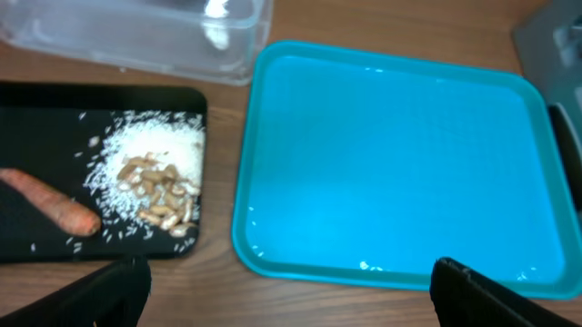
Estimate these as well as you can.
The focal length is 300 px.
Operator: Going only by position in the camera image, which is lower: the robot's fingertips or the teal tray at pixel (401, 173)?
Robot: the robot's fingertips
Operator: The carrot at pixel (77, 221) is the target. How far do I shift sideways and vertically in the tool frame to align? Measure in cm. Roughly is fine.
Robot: 21 centimetres left, 10 centimetres down
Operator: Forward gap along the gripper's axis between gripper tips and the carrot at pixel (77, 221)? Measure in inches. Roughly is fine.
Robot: approximately 6 inches
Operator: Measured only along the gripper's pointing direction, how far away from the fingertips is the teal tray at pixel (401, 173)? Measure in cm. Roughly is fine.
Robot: approximately 26 centimetres
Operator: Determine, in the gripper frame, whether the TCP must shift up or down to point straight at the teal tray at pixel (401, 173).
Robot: down
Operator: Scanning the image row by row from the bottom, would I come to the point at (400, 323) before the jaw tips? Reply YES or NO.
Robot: YES
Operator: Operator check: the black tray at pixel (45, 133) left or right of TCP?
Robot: left
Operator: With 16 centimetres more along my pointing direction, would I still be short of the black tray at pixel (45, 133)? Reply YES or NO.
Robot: YES
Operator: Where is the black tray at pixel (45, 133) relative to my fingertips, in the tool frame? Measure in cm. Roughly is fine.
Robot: 28 centimetres left, 4 centimetres down, 24 centimetres forward
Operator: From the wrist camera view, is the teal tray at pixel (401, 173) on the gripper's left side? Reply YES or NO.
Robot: NO
